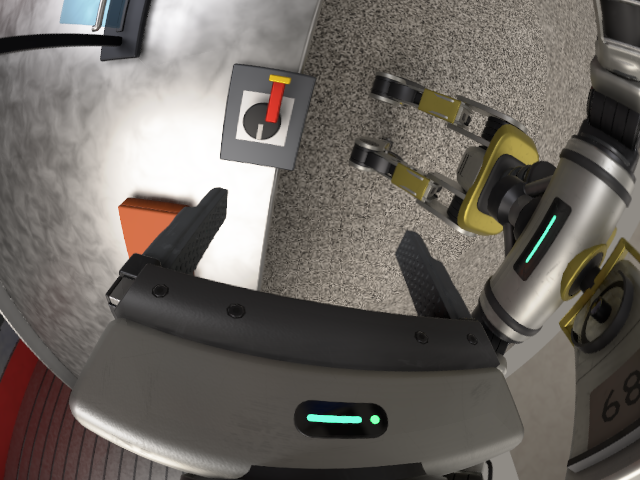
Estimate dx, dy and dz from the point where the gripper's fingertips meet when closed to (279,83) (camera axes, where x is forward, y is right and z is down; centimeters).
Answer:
(10.6, -4.6, -17.5)

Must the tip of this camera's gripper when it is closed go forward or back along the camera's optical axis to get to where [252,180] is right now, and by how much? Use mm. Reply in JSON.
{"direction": "forward", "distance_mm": 247}

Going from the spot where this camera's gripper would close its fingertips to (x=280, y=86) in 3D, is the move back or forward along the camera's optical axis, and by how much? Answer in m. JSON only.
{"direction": "forward", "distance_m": 0.109}

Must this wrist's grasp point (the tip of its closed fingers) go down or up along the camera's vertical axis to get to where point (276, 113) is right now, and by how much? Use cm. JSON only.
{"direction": "up", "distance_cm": 14.4}

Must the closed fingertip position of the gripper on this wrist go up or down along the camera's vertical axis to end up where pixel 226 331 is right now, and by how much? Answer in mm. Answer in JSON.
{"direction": "down", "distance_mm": 31}

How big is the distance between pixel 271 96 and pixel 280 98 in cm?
1.1

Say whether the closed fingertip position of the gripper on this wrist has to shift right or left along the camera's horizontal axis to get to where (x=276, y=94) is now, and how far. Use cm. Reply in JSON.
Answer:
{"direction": "left", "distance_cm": 5.0}

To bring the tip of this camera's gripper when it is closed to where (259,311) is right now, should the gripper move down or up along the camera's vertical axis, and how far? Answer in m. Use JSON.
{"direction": "down", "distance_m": 0.028}

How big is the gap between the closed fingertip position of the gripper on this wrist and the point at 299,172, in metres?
1.186

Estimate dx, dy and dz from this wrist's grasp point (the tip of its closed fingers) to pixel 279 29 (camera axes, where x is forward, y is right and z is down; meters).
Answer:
(0.112, -0.054, -0.282)

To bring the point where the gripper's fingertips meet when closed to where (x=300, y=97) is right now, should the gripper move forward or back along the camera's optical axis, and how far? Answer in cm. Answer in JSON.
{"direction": "forward", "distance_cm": 16.5}

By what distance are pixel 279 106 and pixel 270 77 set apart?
0.039 metres

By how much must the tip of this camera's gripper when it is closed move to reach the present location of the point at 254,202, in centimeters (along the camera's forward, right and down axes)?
(27.0, -11.1, -5.4)

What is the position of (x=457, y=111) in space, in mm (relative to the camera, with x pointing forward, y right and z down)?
(532, 355, -332)

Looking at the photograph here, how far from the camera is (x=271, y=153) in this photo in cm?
36.3

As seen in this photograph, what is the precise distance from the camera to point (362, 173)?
1320mm

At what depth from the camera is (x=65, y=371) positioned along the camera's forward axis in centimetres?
84.0

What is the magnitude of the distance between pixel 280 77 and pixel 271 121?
0.187 feet

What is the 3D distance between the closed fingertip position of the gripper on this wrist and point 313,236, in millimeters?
1378

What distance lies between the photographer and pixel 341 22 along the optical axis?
0.850 meters
